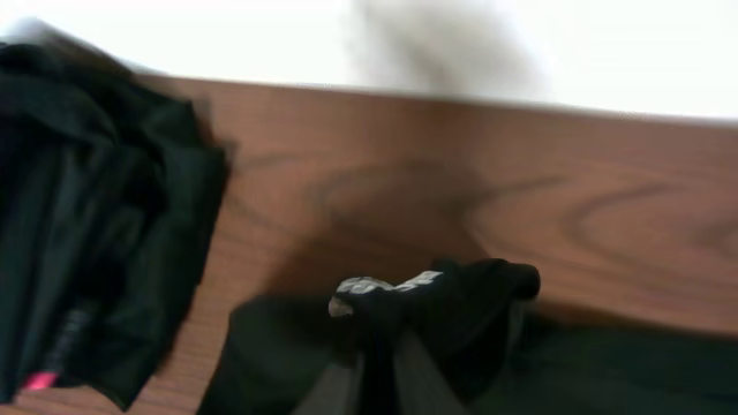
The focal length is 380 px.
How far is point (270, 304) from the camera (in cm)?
27.7
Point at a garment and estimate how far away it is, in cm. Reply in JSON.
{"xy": [477, 367], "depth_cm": 25.5}
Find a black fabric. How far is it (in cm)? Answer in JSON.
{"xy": [113, 174], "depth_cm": 23.8}
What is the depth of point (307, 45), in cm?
28.6
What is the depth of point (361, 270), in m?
0.285
